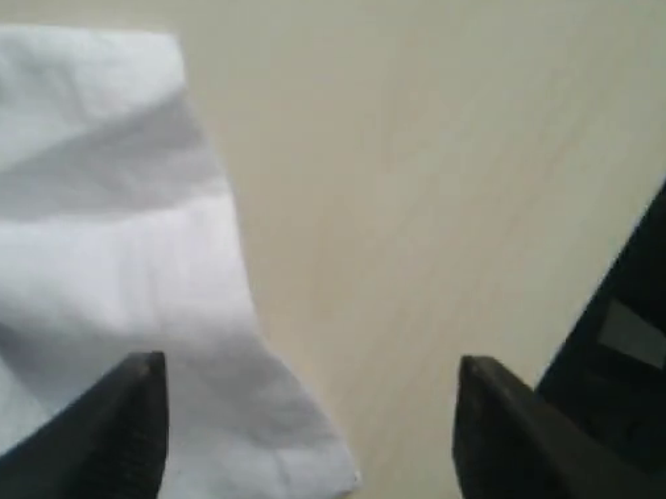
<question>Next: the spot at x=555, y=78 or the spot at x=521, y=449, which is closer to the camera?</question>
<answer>The spot at x=521, y=449.</answer>
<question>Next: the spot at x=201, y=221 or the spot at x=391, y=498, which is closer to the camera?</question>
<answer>The spot at x=201, y=221.</answer>
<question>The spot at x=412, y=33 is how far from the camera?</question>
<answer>158 millimetres.</answer>
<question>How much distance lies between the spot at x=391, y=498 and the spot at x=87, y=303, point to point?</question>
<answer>124 millimetres.</answer>
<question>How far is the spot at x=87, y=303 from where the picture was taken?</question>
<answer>159 millimetres.</answer>
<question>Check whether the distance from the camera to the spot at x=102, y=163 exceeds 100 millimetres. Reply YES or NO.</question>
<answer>YES.</answer>
